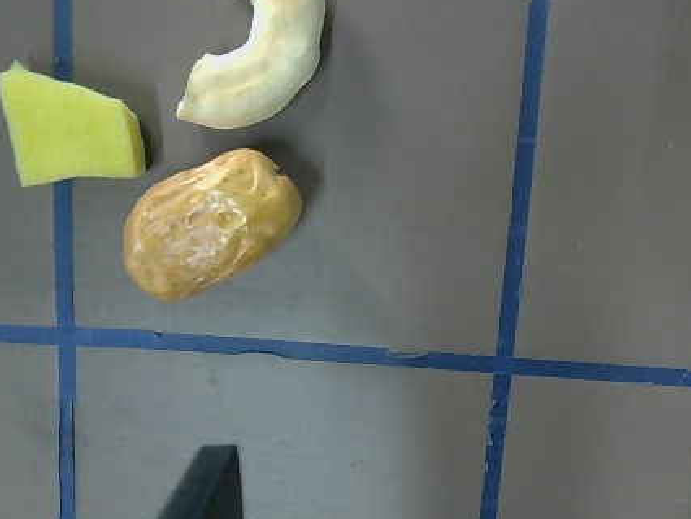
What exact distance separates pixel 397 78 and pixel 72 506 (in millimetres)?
295

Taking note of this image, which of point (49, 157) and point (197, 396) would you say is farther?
point (197, 396)

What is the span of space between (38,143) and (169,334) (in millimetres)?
116

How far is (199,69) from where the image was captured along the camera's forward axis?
1.222 feet

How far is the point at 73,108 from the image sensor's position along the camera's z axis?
37.7 centimetres

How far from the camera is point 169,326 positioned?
416mm

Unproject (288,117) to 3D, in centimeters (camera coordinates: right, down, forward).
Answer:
(-2.9, -7.3, 39.8)

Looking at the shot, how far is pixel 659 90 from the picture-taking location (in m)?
0.379

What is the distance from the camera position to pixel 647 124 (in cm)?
38.1

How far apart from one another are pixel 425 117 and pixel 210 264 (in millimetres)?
132

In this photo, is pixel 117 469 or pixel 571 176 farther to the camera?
pixel 117 469

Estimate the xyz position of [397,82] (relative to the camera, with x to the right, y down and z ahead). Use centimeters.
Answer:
(2.7, -9.1, 39.1)

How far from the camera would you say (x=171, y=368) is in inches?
16.47

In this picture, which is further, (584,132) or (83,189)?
(83,189)

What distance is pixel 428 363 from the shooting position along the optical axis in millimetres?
404

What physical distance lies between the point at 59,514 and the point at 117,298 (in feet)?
0.422

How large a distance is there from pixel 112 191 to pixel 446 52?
18.9 centimetres

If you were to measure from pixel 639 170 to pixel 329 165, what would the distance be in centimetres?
16.2

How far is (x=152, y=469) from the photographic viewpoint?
42.4 centimetres

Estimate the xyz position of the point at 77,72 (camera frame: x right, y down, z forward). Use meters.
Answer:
(-0.138, -0.096, 0.406)

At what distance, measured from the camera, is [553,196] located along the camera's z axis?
0.389 m
